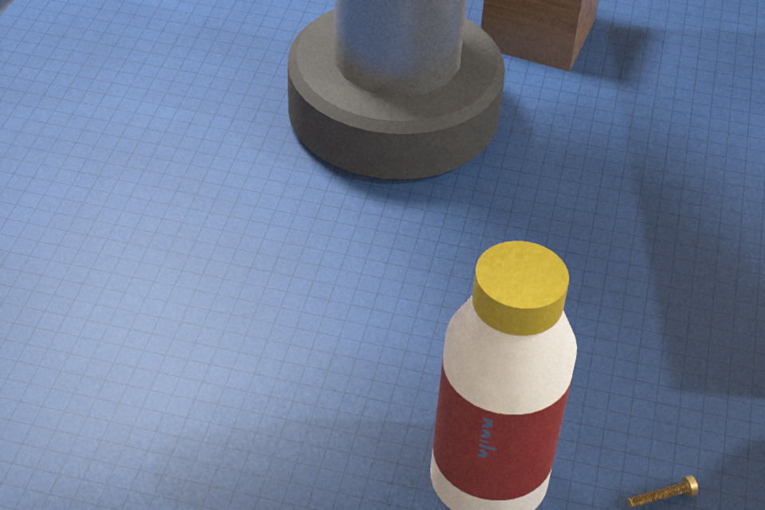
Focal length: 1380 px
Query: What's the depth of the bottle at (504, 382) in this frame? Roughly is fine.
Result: 449 millimetres
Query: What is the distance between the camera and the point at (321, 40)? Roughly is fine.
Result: 646 millimetres
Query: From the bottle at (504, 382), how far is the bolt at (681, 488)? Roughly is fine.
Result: 106 millimetres
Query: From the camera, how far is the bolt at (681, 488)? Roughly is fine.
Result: 512 millimetres
